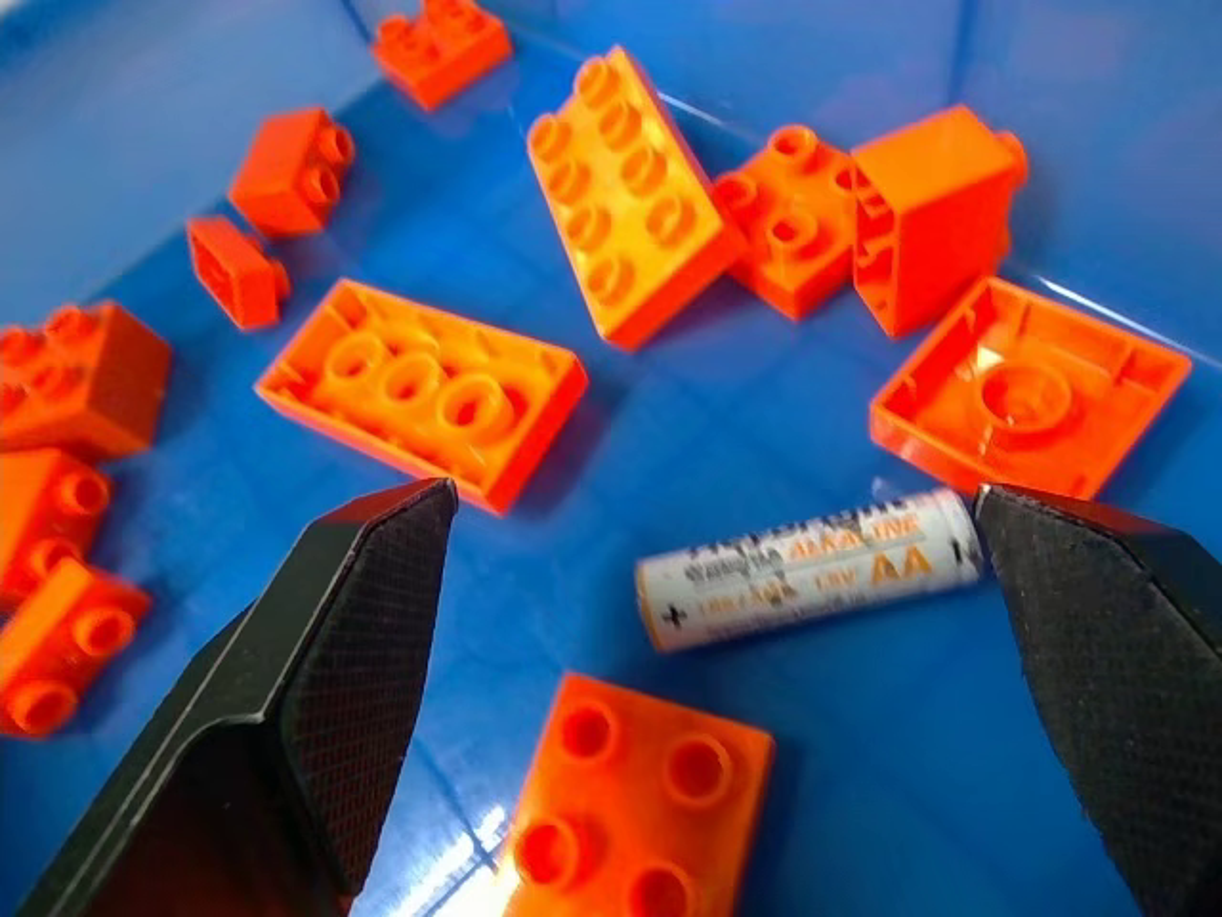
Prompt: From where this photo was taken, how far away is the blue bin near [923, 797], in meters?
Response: Estimated at 0.097 m.

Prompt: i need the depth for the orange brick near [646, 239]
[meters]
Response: The camera is 0.141 m from the orange brick near [646, 239].

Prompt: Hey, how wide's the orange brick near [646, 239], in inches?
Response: The orange brick near [646, 239]: about 1.2 in.

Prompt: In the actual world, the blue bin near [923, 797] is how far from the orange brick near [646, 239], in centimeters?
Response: Approximately 10.1 cm.

